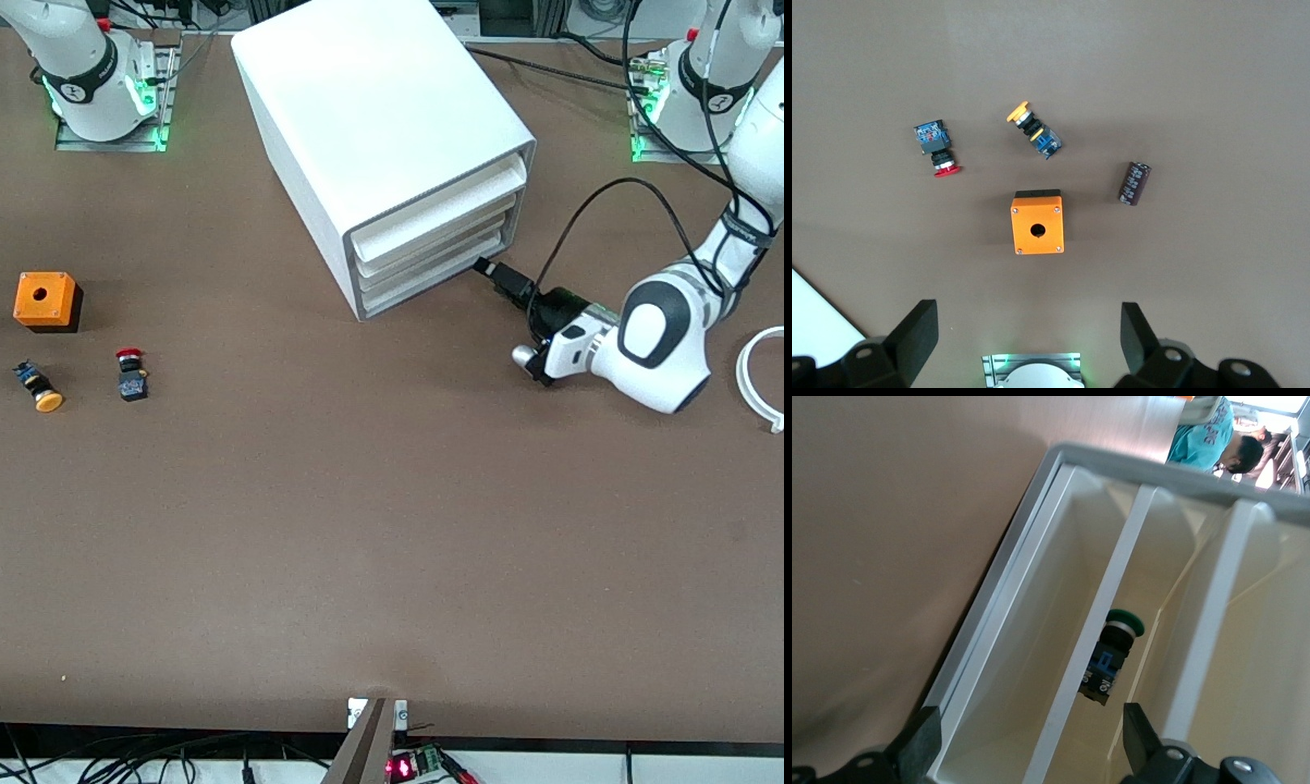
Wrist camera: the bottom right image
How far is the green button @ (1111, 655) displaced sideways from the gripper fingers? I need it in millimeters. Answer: 60 mm to the right
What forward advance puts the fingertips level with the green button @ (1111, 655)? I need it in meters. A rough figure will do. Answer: 0.10 m
